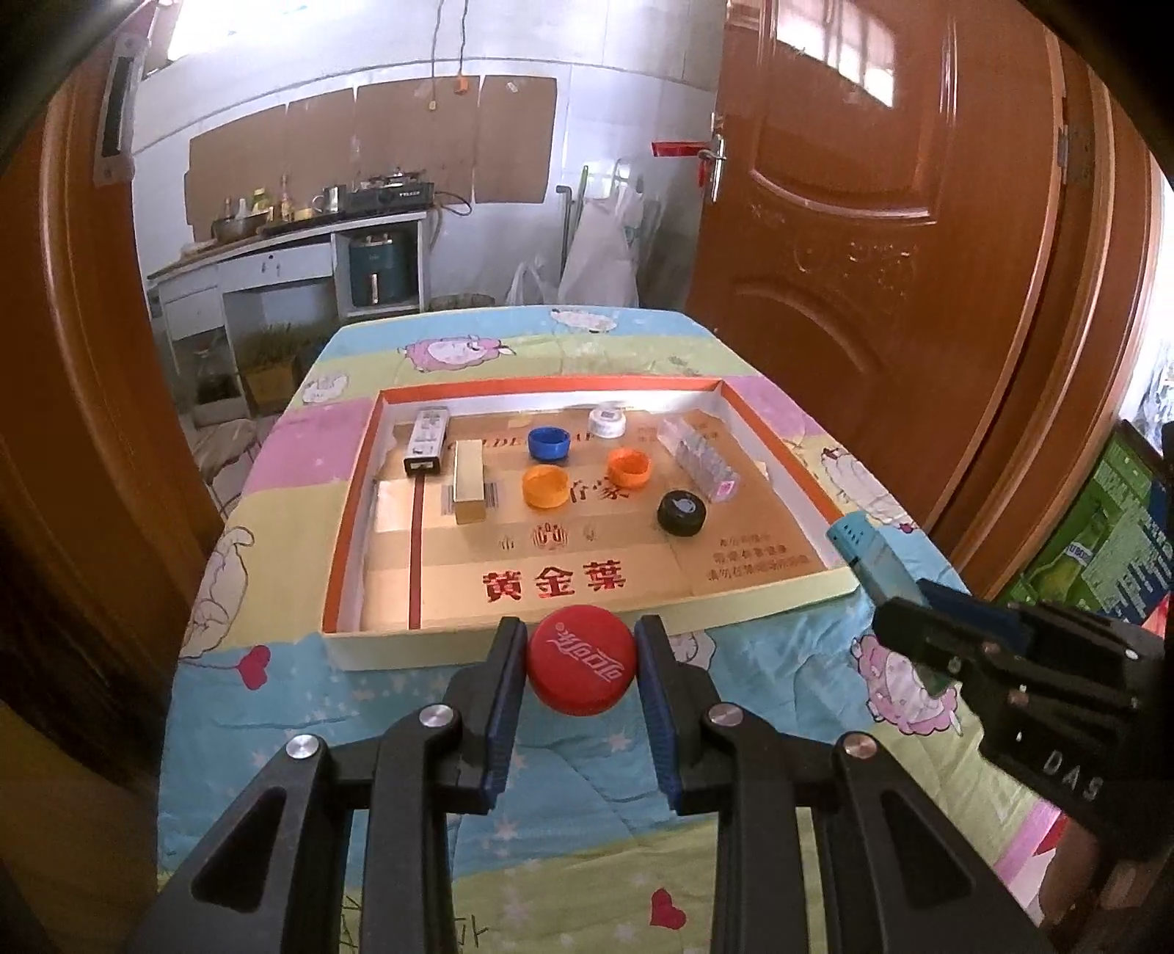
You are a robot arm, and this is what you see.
Input: At what distance from the camera does the red cap near [580, 654] appear? [centimetres] A rough figure will do.
Output: It's roughly 11 cm from the lens.
Input: From this photo, how wide is the black cap near [682, 511]? [centimetres] A rough figure will do.
Output: Something like 3 cm.
